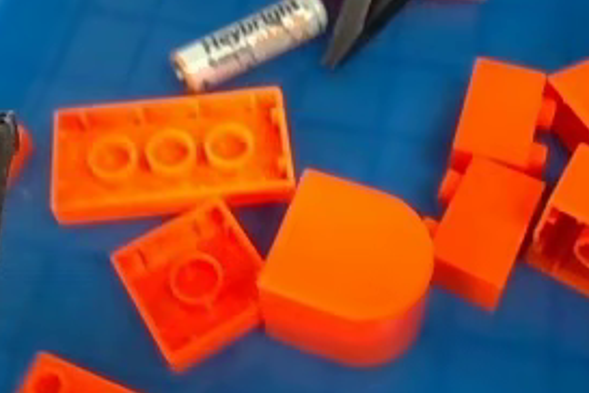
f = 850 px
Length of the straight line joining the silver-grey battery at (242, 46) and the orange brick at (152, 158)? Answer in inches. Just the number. 1.7
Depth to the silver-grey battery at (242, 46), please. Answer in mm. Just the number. 233
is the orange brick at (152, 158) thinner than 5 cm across yes
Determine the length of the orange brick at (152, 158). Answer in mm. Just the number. 60
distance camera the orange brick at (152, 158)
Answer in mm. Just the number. 211
